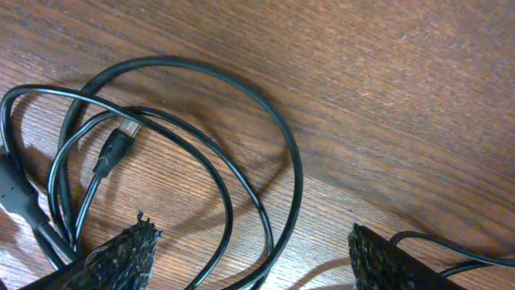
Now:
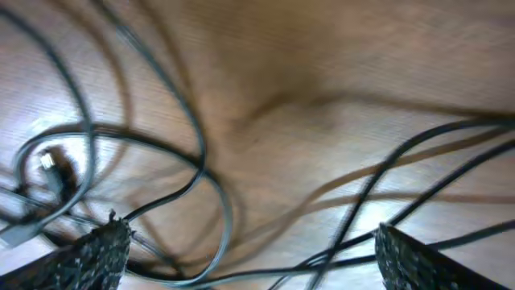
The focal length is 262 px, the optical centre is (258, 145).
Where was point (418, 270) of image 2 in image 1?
on the gripper
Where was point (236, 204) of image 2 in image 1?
out of view
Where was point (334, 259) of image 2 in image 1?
out of view
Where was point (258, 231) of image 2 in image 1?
out of view
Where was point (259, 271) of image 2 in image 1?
out of view
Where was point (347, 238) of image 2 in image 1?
out of view
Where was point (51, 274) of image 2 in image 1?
on the gripper
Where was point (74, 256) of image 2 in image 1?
on the gripper
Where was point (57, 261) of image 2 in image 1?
on the gripper
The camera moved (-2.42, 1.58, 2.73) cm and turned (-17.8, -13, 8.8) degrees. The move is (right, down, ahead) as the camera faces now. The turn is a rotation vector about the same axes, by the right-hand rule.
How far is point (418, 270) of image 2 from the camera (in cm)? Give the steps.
In image 1: it moves with the camera, so can't triangulate
Depth ≈ 7.6 cm
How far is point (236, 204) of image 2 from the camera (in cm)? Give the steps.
In image 1: out of view, so can't triangulate
Depth ≈ 13.7 cm
